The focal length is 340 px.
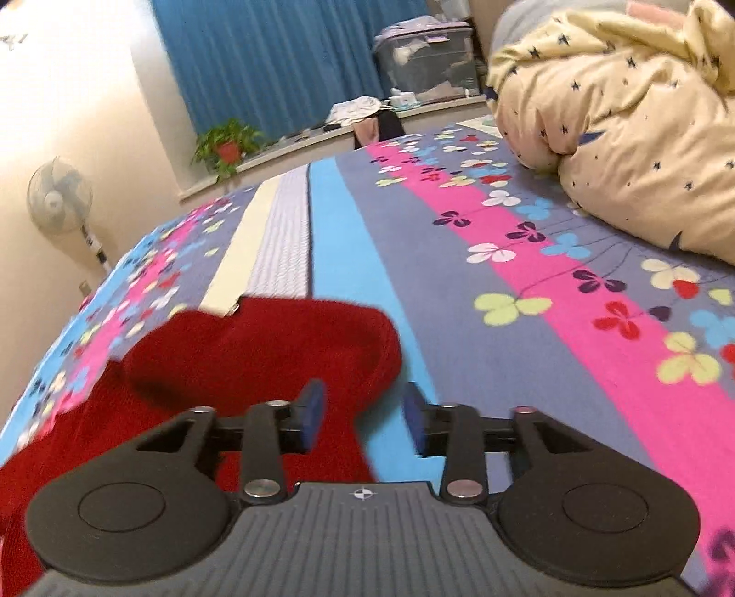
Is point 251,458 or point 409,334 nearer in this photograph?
point 251,458

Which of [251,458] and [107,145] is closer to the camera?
[251,458]

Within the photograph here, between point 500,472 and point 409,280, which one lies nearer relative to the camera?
point 500,472

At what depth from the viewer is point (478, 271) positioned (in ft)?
1.295

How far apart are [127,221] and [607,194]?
7.136 ft

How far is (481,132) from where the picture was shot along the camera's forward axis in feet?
3.410

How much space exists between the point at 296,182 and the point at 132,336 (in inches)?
29.11

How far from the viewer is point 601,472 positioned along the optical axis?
0.053 meters

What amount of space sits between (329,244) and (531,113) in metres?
0.392

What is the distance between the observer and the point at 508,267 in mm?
387

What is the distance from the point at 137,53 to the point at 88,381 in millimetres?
1994

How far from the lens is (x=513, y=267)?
1.259 feet

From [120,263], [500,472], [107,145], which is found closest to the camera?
[500,472]

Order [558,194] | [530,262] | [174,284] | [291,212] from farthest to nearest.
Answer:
[291,212] → [174,284] → [558,194] → [530,262]

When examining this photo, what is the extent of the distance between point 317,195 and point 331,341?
0.647 m

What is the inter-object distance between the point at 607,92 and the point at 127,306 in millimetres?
965

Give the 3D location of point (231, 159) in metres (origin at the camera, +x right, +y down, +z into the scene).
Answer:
(-0.765, -0.856, 1.762)

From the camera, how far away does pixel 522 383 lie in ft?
0.812

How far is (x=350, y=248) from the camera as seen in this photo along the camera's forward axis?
0.536 meters

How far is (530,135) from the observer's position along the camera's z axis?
0.440 metres

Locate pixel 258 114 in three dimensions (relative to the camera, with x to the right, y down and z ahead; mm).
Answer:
(-734, -1341, 2048)

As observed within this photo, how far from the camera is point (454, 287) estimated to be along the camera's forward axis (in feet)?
1.255

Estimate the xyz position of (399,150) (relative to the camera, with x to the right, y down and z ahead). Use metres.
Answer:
(0.119, -0.516, 1.051)
